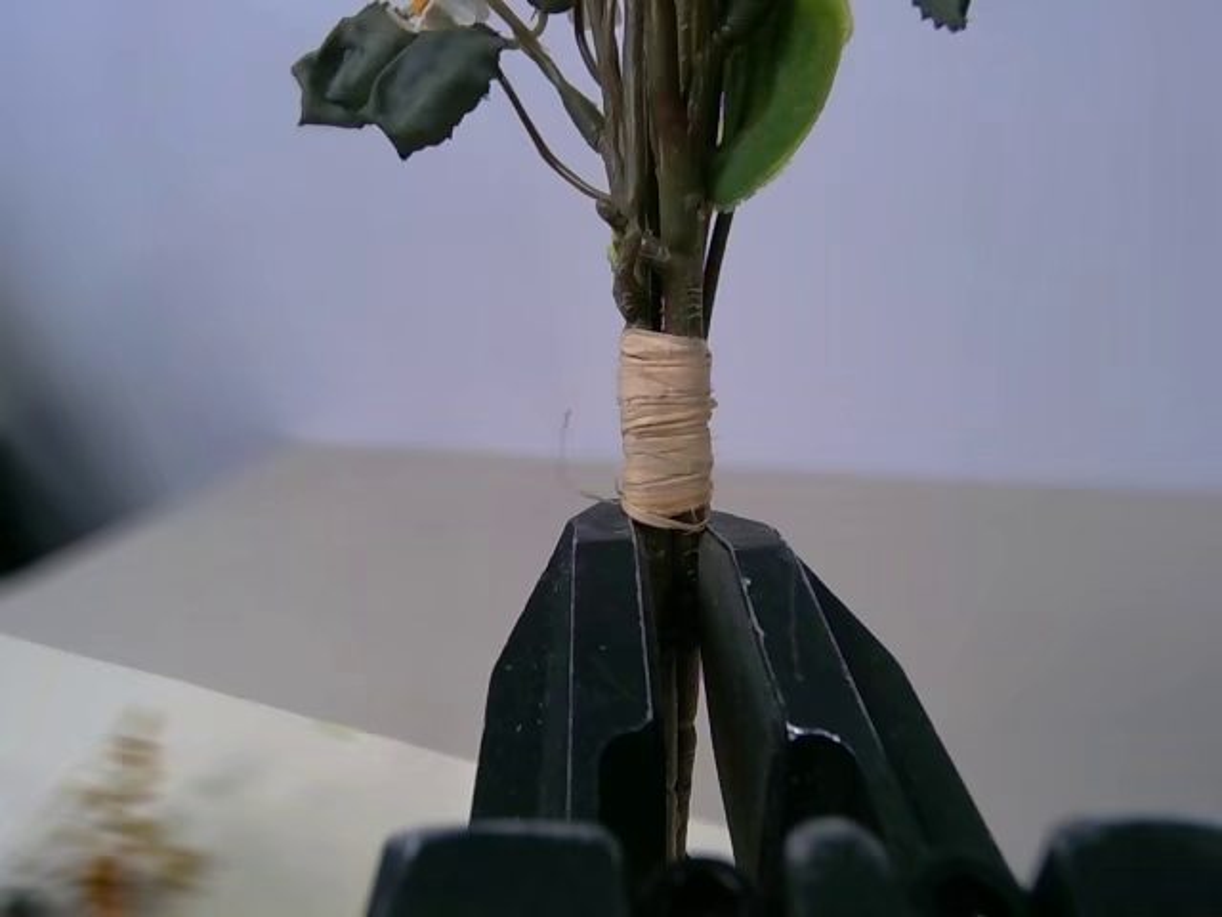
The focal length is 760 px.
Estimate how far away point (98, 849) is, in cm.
38.0
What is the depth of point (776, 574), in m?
0.076
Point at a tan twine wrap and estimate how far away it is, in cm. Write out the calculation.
Location: (665, 426)
Endpoints: (667, 335), (667, 528)
Size in the image = 528 - 335 = 193 px
Physical size ≈ 2.3 cm
Depth = focal length * physical size / size in the image = 760 * 2.3 / 193 = 9.1 cm
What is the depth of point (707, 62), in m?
0.085
